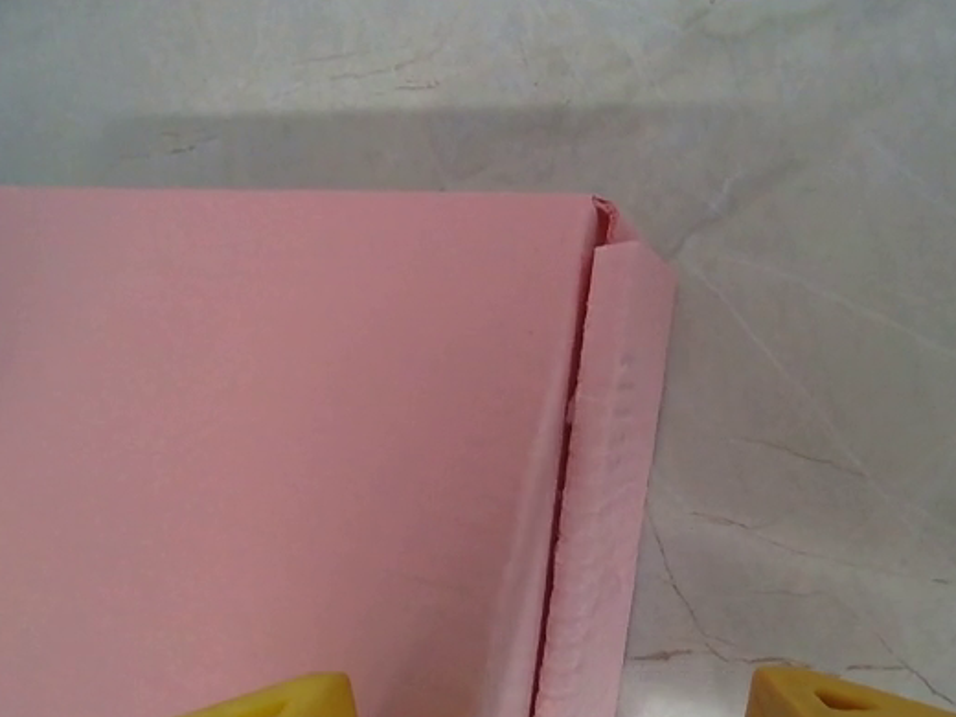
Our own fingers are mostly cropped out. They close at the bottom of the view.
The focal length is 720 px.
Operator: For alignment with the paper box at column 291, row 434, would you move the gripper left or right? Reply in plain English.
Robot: From the hand's current position, the paper box is to the left.
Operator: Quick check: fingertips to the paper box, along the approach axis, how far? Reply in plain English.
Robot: The gripper's remaining advance to be level with the paper box is 0.040 meters.
